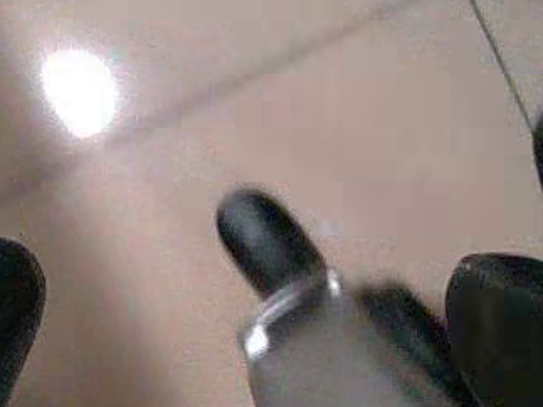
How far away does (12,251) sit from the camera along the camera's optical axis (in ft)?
0.306

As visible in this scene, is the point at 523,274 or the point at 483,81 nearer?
the point at 523,274

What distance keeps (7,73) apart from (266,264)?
0.289m

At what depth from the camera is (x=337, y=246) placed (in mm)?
619

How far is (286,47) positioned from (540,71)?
22.1 cm

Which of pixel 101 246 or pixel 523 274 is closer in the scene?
pixel 523 274

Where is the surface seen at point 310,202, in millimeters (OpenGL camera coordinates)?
(33, 0, -619)

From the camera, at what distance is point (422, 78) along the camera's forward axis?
0.626 meters

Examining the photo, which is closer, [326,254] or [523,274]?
[523,274]

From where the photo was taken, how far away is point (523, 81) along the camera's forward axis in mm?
631

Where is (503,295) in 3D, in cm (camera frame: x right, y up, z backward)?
(3.0, -1.2, -9.3)

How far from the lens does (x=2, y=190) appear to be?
0.599m

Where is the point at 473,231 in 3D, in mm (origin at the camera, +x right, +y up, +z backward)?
(175, -25, -628)

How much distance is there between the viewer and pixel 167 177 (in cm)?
61.1

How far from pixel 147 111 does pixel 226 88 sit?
2.90 inches

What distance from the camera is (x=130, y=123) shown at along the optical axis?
60.8 centimetres

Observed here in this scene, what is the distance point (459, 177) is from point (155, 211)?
27.0cm

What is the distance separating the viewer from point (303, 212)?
618 mm

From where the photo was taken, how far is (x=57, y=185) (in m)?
0.603

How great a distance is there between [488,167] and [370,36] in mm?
155

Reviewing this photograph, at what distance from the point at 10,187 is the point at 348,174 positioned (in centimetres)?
30.3
